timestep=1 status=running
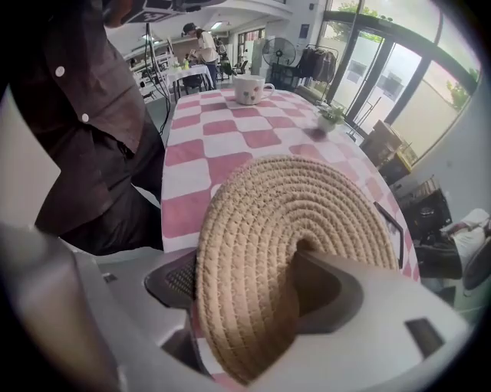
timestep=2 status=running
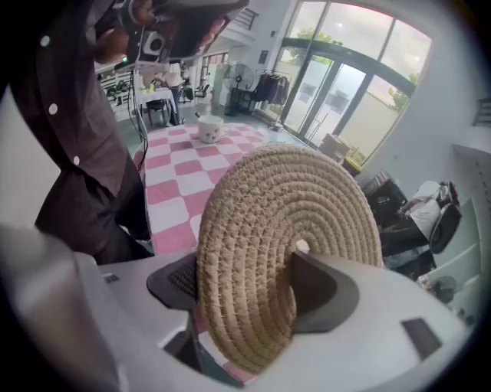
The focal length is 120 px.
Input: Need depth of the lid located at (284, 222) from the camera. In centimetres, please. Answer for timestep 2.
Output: 7.1 centimetres.
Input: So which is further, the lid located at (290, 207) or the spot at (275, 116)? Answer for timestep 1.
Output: That's the spot at (275, 116).
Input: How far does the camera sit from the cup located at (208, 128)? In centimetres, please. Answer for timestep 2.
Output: The depth is 38.8 centimetres.
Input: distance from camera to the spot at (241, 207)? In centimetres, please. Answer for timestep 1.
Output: The camera is 6.8 centimetres from the spot at (241, 207).
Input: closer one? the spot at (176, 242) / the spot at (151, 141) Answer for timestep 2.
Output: The spot at (176, 242).
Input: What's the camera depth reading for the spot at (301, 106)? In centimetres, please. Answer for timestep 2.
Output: Estimated at 260.6 centimetres.
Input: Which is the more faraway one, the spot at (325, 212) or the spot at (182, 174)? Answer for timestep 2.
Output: It's the spot at (182, 174).
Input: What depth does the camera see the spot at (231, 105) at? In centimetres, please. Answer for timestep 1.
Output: It's roughly 33.4 centimetres from the lens.
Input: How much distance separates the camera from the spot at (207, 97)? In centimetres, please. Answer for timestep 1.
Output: Maybe 36.5 centimetres.
